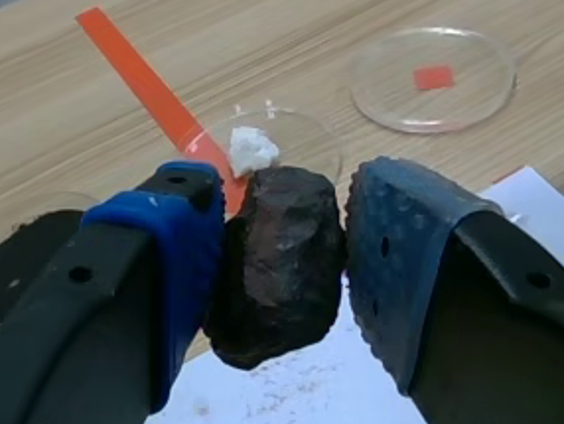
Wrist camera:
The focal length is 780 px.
The picture puts the point at <66, 411> at a depth of 8.7 cm.
Out of the point at <180, 284> and the point at <488, 172>, closest to the camera is the point at <180, 284>.
From the lens, the point at <251, 330> is about 14.0 cm away.
